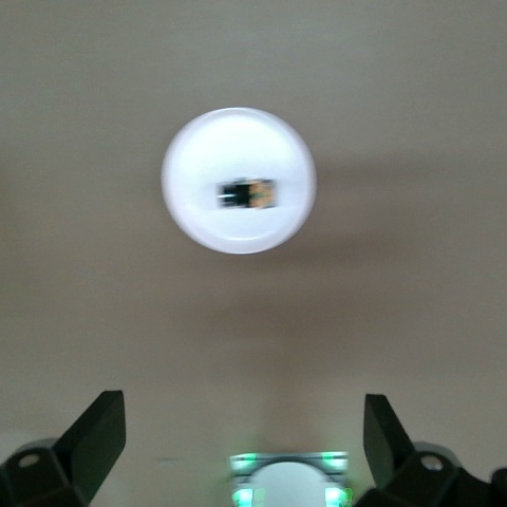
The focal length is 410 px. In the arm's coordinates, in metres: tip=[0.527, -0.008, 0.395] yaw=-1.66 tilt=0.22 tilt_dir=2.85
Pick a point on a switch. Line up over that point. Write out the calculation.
Switch: at (248, 194)
Going straight down, the gripper lands at: (276, 203)
Gap right in the picture ≈ -0.034 m
Gap up in the picture ≈ 0.016 m
Picture right, in the arm's axes = (cos(yaw), sin(yaw)) = (cos(-1.66), sin(-1.66)) = (-0.089, -0.996)
Picture up, in the arm's axes = (-sin(yaw), cos(yaw)) = (0.996, -0.089)
Move = gap right · picture right + gap up · picture up = -0.034 · (-0.089, -0.996) + 0.016 · (0.996, -0.089) = (0.019, 0.032) m
New position = tip + move = (0.527, -0.008) + (0.019, 0.032) = (0.546, 0.024) m
Distance to move = √(0.019² + 0.032²) = 0.037 m
Already lined up (within 0.02 m)? 0.037 ≥ 0.02, so no
